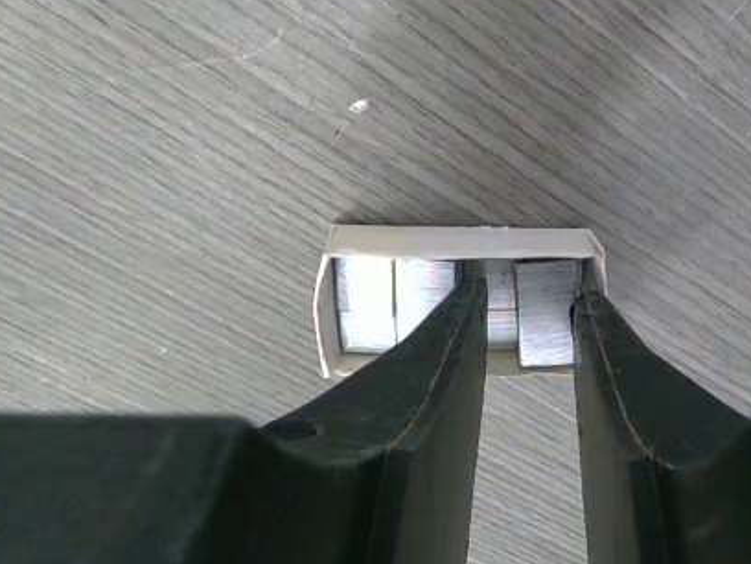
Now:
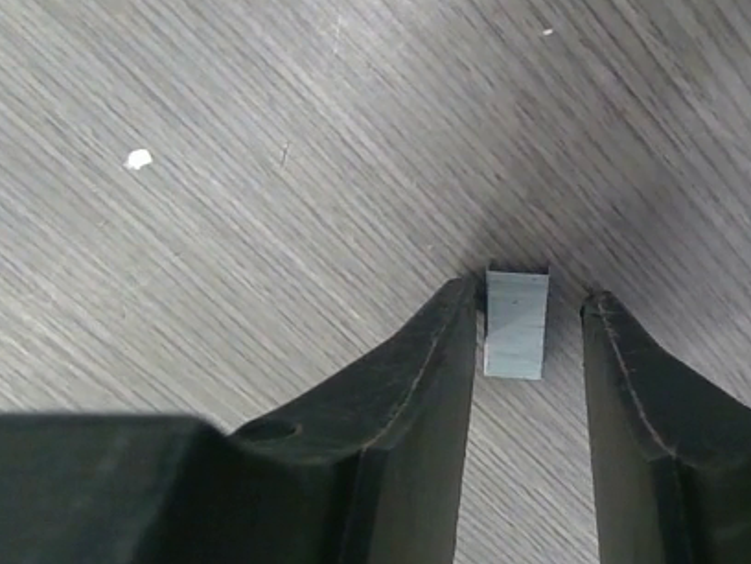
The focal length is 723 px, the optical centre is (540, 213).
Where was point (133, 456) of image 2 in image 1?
on the gripper
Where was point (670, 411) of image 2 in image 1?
on the gripper
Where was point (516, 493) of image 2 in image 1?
[3, 362]
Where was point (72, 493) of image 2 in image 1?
on the gripper
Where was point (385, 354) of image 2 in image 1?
on the gripper
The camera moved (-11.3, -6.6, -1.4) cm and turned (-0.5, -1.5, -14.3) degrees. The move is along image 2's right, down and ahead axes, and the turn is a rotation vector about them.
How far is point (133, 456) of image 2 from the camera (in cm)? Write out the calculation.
Same point in image 1: it moves with the camera, so can't triangulate
Depth ≈ 3.3 cm
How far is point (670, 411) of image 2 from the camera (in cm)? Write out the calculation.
Same point in image 1: it moves with the camera, so can't triangulate
Depth ≈ 8.1 cm
